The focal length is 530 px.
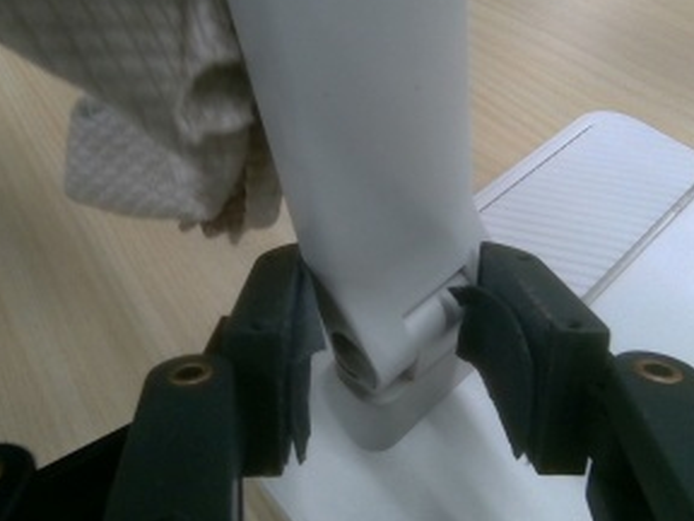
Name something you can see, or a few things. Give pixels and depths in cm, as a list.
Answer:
- cloth (136, 95): 7.1 cm

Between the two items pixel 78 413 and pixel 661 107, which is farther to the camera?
pixel 661 107

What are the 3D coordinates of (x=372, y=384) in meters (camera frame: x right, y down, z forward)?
(0.004, 0.020, 0.087)

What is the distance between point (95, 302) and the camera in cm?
15.7

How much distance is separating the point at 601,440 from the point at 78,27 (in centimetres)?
9.4

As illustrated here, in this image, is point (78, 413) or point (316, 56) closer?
point (316, 56)

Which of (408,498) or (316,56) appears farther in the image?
(408,498)

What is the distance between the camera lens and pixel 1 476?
5.6 cm

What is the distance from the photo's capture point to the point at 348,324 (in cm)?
8.4

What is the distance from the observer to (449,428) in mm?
117

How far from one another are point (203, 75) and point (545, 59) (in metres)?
0.218

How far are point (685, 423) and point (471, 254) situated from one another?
42 mm

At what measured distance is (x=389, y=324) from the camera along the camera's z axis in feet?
0.280

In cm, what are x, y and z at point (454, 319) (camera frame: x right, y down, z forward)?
(1.9, 1.0, 9.2)

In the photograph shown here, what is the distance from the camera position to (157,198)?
4.34 inches

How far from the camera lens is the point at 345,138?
2.67 inches

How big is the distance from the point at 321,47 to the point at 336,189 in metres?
0.019

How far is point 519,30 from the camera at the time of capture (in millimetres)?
260
